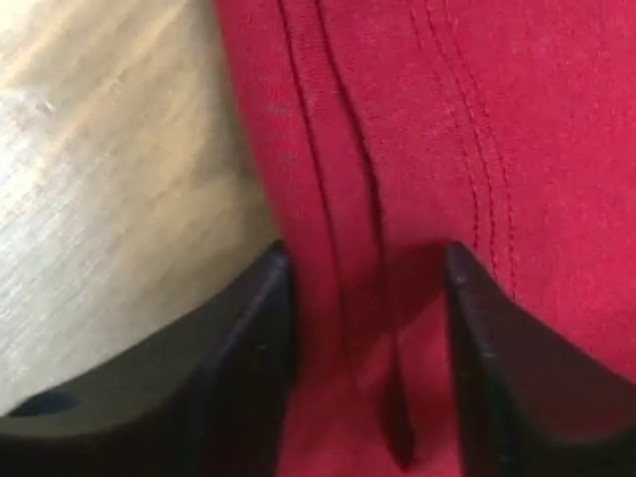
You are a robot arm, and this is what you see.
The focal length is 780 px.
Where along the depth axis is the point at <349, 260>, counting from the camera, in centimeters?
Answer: 13.7 centimeters, roughly.
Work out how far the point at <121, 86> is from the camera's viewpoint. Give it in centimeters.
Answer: I'd say 13.2 centimeters.
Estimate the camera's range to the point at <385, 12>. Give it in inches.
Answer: Its depth is about 5.1 inches.
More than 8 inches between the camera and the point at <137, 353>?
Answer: Nope.
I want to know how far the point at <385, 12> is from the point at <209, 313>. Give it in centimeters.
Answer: Just about 5.9 centimeters.
